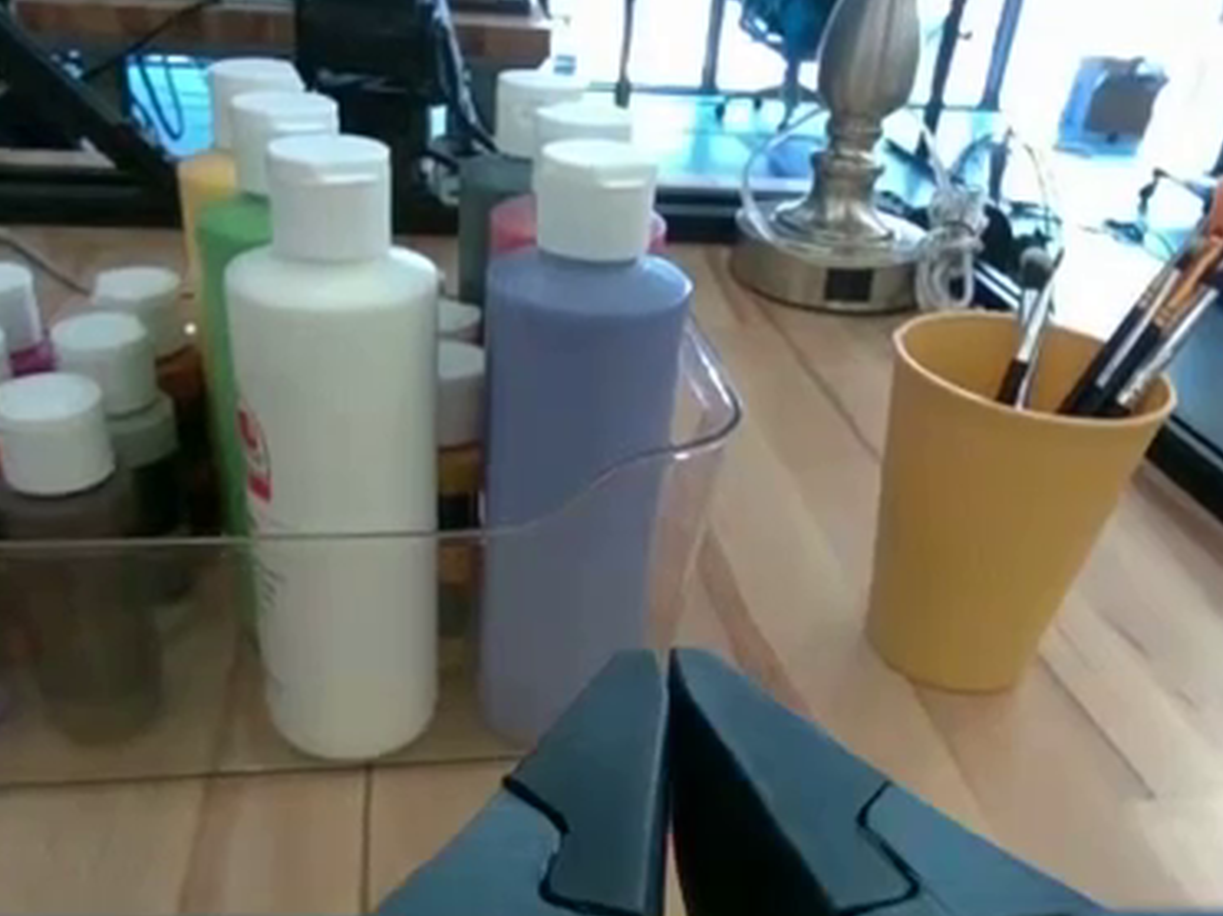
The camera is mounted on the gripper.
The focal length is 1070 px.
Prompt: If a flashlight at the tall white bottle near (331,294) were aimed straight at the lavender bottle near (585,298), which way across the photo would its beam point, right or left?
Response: Right

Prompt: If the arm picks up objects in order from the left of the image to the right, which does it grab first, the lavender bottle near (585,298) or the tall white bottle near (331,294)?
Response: The tall white bottle

